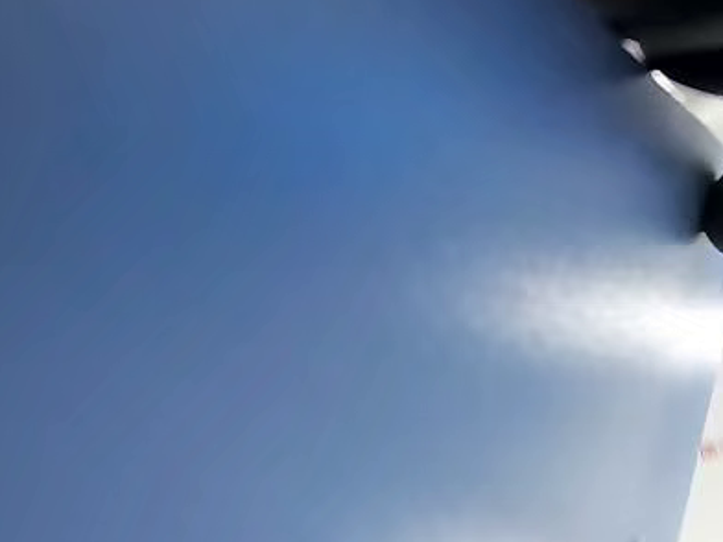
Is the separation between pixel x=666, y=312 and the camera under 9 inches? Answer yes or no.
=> yes
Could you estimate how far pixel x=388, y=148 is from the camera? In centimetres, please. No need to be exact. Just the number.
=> 6
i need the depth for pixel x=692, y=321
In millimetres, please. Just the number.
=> 119
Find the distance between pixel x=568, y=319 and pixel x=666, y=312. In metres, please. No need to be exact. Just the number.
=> 0.04
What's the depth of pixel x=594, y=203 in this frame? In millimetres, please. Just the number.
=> 85
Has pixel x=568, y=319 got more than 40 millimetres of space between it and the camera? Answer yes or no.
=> yes
